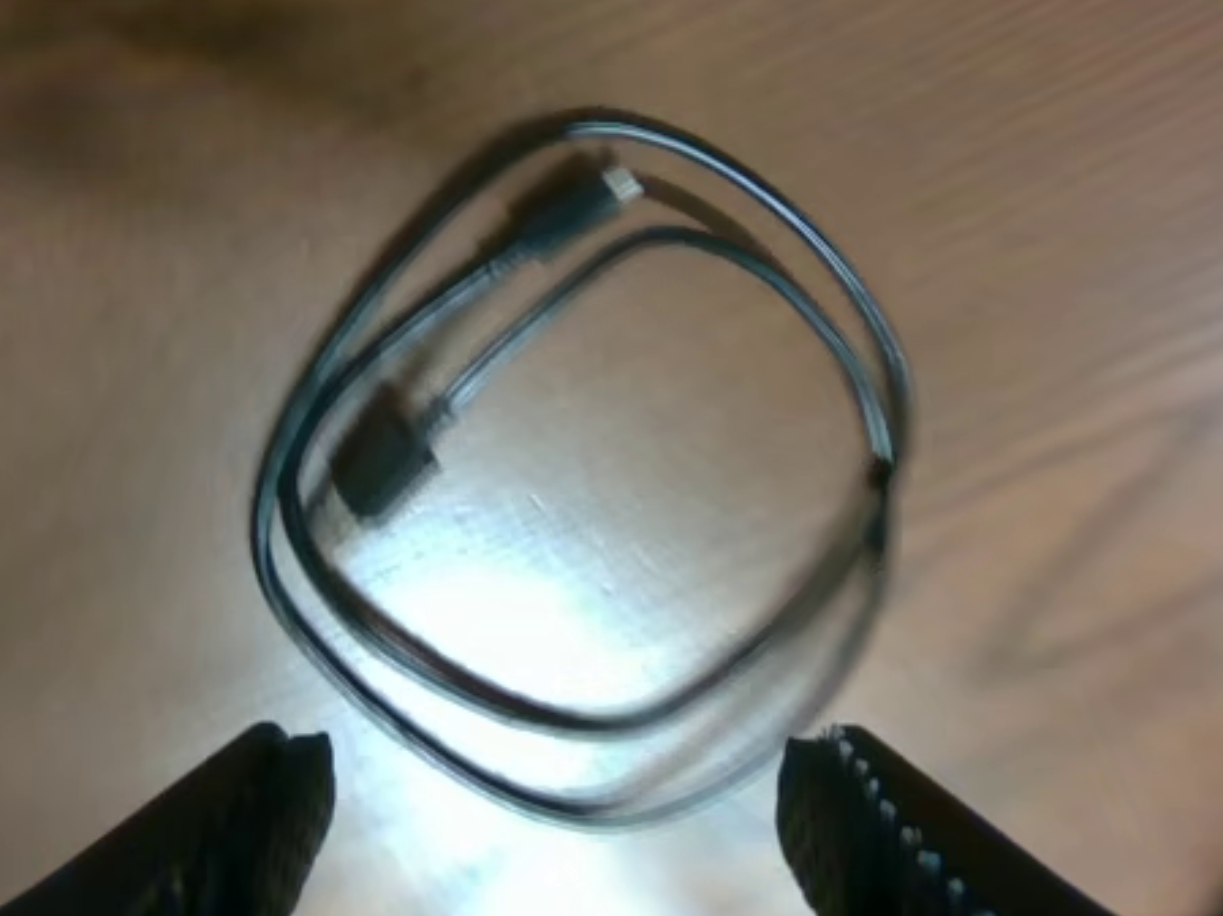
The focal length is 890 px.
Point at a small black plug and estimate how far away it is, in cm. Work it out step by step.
Position in the image: (381, 460)
Endpoints: (338, 494), (415, 421)
Size in the image = √((415 − 338)² + (494 − 421)²) = 106 px
Real size ≈ 2.4 cm
Distance = focal length × real size / size in the image = 890 × 2.4 / 106 = 20.2 cm
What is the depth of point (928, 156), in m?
0.22
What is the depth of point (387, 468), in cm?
20.0
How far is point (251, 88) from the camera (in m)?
0.17
